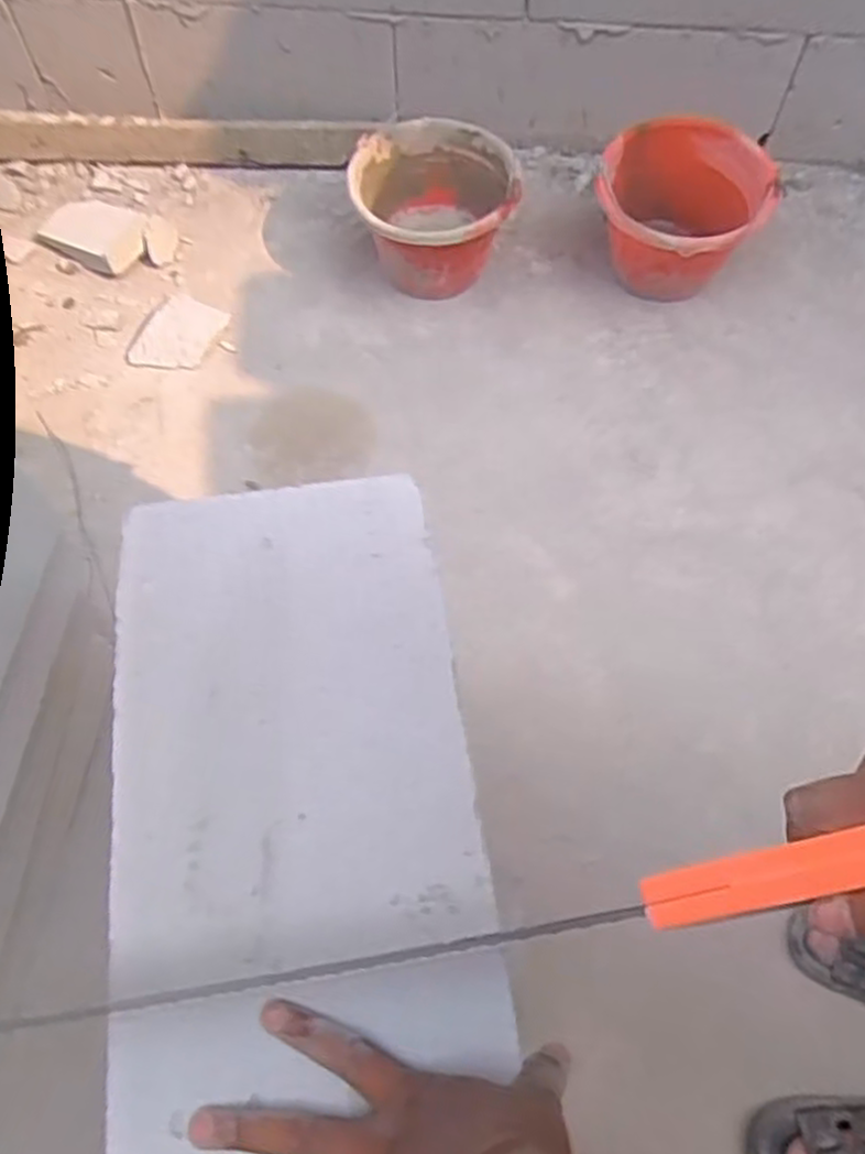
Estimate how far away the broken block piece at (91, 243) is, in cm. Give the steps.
Endpoints: (36, 237), (144, 237)
Actual size ≈ 17.3 cm
Size in the image = 144 - 36 = 108 px
Focal length ≈ 810 px
Distance = focal length · actual size / size in the image = 810 · 17.3 / 108 = 129.8 cm
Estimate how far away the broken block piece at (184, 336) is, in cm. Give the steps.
Endpoints: (188, 295), (136, 367)
Actual size ≈ 13.6 cm
Size in the image = √((188 - 136)² + (367 - 295)²) = 89 px
Distance = focal length · actual size / size in the image = 810 · 13.6 / 89 = 123.8 cm
